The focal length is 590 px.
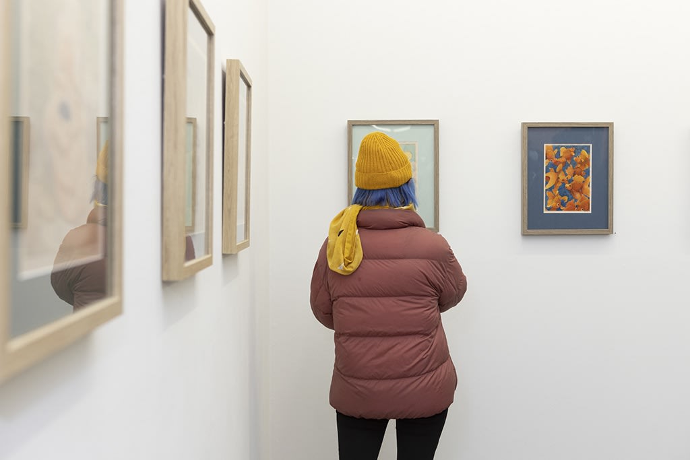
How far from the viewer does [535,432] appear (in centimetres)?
278

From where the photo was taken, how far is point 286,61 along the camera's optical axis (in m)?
2.70

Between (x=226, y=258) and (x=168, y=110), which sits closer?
(x=168, y=110)

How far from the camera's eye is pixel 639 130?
9.01 ft

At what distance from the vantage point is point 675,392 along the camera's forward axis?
2.79 m

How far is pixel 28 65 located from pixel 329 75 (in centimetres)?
227

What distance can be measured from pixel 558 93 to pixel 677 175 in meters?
0.68

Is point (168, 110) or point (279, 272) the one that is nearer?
point (168, 110)

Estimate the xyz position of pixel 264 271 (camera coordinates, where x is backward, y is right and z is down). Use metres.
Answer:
(-2.57, -0.35, 0.18)

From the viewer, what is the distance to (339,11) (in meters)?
2.69

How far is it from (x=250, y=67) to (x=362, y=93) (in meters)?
0.73

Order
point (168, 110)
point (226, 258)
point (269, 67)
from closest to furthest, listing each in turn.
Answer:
point (168, 110) < point (226, 258) < point (269, 67)

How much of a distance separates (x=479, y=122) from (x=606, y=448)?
64.6 inches

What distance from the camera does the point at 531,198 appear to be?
2.70 metres

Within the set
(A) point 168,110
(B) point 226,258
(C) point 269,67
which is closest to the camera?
(A) point 168,110

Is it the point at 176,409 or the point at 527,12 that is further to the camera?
the point at 527,12

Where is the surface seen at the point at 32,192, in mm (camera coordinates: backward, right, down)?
(-530, -279, -33)

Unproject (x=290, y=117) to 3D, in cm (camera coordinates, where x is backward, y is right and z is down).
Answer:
(-271, -25, -51)

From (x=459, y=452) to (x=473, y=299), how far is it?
0.72 meters

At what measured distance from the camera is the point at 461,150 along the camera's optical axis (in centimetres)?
272

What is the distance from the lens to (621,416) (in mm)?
2789

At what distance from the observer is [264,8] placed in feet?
8.36

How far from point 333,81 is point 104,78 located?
2.08m
